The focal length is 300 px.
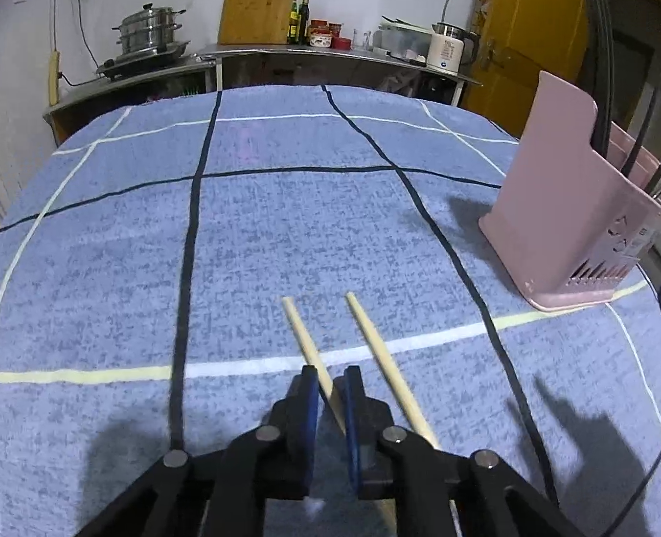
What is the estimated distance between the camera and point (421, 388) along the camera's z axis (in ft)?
0.406

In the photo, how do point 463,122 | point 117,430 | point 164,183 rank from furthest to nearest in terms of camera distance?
point 463,122 > point 164,183 > point 117,430

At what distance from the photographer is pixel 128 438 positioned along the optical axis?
8.9cm

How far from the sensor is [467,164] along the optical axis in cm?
30.5

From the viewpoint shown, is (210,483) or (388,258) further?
(388,258)

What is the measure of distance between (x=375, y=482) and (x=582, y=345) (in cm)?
18.6

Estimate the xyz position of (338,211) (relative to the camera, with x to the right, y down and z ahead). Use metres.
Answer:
(0.006, -0.039, 0.203)

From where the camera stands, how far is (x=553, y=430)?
10.8cm

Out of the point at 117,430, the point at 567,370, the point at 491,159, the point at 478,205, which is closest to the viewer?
the point at 117,430

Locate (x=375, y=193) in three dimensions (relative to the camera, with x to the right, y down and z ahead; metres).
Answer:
(0.034, -0.057, 0.224)

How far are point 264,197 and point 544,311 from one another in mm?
209

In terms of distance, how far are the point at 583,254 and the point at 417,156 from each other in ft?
0.628

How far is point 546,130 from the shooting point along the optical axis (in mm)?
141

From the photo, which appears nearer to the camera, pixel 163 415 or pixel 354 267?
pixel 163 415

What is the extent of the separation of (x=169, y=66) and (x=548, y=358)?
1.236 metres

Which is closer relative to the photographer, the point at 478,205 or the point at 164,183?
the point at 164,183

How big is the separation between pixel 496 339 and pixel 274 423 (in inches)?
5.00

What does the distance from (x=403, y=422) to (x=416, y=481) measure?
60 millimetres

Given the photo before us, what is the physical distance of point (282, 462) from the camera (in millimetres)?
67

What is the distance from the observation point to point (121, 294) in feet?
0.446

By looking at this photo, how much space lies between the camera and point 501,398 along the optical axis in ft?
0.399

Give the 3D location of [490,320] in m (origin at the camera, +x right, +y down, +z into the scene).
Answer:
(0.093, 0.028, 0.154)

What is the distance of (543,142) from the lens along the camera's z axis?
0.146 m
